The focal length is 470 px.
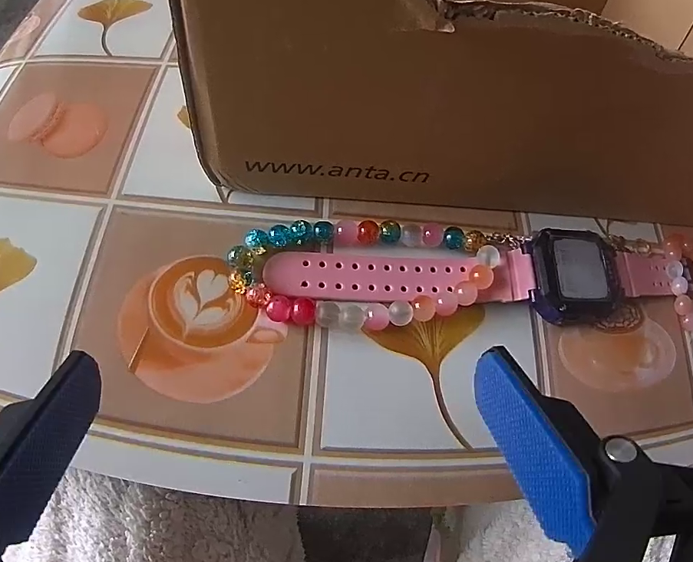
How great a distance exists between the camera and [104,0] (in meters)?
0.26

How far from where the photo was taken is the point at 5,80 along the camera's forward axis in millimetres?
215

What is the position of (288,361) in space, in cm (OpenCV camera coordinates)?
(-2.1, 3.1, 17.5)

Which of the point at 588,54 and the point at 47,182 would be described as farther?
the point at 47,182

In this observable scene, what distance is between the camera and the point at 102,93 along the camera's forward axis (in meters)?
0.22

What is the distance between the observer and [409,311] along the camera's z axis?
18.2cm

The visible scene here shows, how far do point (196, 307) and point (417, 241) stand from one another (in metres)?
0.10

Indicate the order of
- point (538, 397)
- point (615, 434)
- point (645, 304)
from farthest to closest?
point (645, 304), point (615, 434), point (538, 397)

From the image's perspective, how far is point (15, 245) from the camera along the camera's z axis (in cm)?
17.6

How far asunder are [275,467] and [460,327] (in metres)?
0.09

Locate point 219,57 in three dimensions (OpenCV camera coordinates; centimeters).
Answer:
(-4.0, -7.1, 13.4)

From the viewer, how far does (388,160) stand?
0.606ft

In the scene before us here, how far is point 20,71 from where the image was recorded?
0.22 metres

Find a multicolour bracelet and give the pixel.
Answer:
[348, 267]

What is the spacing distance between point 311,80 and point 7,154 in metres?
0.17

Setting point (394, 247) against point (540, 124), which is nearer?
point (540, 124)

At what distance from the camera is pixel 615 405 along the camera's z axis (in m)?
0.18

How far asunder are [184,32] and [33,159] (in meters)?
0.13
